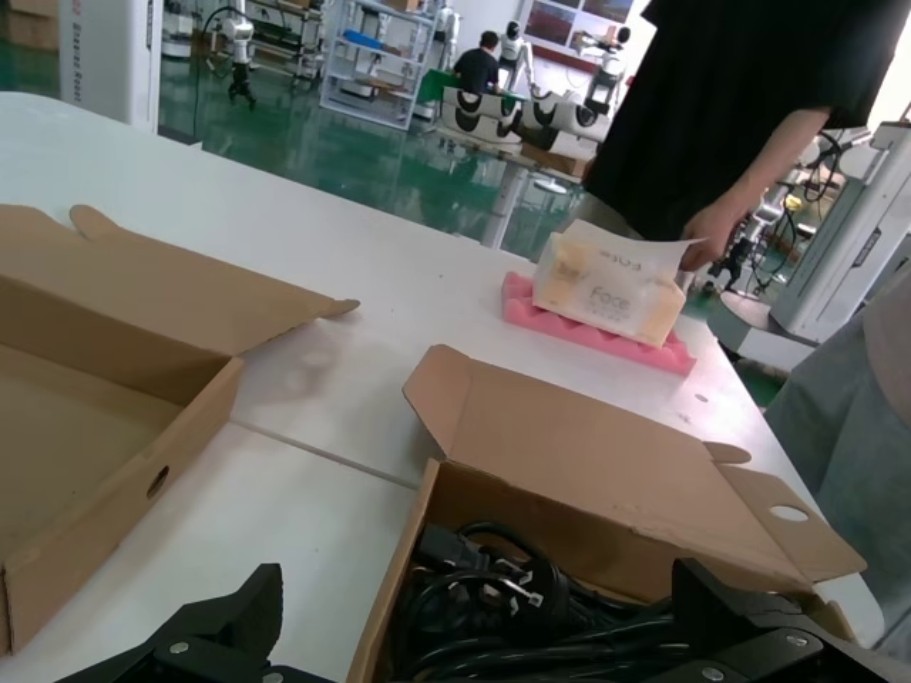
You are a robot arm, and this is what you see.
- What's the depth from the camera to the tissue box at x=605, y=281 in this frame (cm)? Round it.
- 62 centimetres
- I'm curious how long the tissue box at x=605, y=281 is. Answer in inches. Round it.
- 7 inches
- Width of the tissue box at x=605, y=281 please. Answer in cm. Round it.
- 10 centimetres
